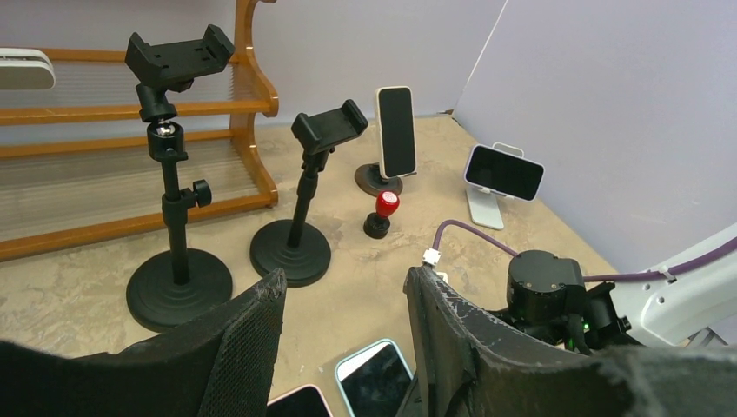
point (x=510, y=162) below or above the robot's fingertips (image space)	above
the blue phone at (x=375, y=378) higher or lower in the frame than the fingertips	lower
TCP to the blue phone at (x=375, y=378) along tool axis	6.6 cm
